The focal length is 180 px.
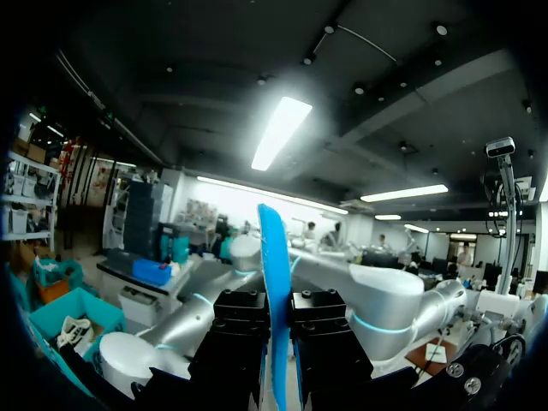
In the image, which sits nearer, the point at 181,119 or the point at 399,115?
the point at 399,115

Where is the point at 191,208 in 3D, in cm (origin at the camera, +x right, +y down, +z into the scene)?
(-292.0, -7.7, 552.7)

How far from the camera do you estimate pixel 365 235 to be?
5.879m

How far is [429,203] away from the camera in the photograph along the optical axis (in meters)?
4.052

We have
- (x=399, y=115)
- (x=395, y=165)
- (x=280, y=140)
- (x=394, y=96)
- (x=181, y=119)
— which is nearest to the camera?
(x=394, y=96)

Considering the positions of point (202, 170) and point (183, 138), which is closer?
point (183, 138)

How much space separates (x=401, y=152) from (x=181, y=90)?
4049mm

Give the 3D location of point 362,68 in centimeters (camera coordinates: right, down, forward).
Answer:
(93.5, -160.2, 139.5)

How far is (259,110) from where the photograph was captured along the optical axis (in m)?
2.426

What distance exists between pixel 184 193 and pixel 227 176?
1.681m

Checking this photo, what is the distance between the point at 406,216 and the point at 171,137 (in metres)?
7.967

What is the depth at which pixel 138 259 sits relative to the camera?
126.1cm

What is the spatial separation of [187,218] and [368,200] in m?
5.449

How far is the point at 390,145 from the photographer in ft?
8.967

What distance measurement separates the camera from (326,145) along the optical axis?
2.840 metres

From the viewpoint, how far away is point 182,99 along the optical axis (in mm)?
2176

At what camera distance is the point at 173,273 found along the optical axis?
56.72 inches

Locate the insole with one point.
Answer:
(274, 283)
